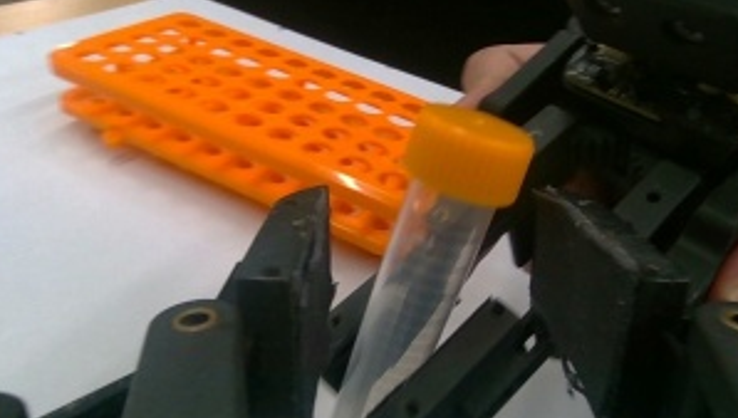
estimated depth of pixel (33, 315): 23.1 centimeters
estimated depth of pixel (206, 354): 6.5 centimeters
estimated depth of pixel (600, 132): 13.7 centimeters
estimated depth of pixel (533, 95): 15.8 centimeters
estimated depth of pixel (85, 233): 27.6 centimeters
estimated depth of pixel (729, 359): 6.1 centimeters
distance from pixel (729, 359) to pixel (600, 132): 8.6 centimeters
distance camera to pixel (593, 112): 13.8 centimeters
